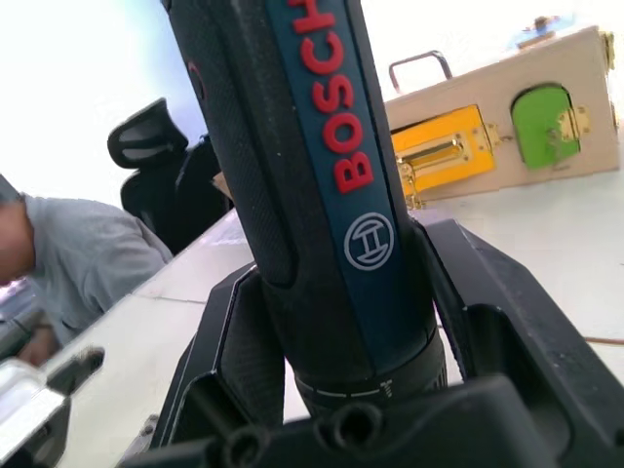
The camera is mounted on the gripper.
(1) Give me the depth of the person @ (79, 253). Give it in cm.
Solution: Around 83.4cm.
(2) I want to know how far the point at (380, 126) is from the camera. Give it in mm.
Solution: Somewhere near 65mm.
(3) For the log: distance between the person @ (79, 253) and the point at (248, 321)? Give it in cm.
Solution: 91.5cm or so.
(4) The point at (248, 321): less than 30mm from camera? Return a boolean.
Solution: False
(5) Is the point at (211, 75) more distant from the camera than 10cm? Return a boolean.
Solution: False
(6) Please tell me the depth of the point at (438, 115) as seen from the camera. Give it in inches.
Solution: Depth: 13.2in.
